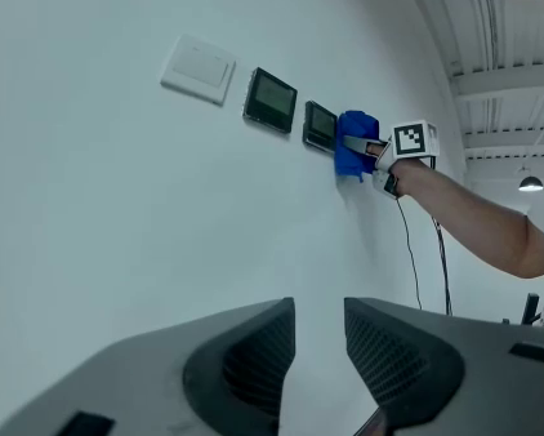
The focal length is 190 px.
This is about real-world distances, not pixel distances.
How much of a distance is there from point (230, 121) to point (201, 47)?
12.5cm

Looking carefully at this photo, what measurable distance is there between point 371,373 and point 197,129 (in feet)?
0.99

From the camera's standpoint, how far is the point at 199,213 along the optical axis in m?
0.26

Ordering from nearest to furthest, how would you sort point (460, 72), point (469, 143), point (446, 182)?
point (446, 182), point (460, 72), point (469, 143)

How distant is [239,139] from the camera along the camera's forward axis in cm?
28.0

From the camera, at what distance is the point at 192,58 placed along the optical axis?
0.744 feet

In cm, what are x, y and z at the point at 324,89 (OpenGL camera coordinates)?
(10.2, 27.7, -35.6)

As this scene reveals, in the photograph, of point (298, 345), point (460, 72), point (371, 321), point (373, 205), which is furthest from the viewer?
point (460, 72)

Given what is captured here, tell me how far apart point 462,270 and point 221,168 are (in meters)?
1.82

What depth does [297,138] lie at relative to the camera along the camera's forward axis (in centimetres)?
33.1

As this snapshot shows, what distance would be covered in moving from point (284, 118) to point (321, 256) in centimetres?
26.4

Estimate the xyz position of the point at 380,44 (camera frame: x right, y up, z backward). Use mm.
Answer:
(369, 648, -483)

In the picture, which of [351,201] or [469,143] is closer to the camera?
[351,201]

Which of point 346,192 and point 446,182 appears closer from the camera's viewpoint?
point 446,182

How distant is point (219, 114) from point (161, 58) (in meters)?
0.12

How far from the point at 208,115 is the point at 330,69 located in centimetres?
31.6

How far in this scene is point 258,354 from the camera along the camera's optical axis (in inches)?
2.75

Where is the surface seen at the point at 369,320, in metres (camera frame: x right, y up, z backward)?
(0.039, -0.045, -0.071)

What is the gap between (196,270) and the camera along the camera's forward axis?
0.26 m

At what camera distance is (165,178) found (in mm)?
237

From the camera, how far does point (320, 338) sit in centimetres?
37.6

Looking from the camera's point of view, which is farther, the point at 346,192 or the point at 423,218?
the point at 423,218

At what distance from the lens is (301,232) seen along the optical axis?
0.34 meters
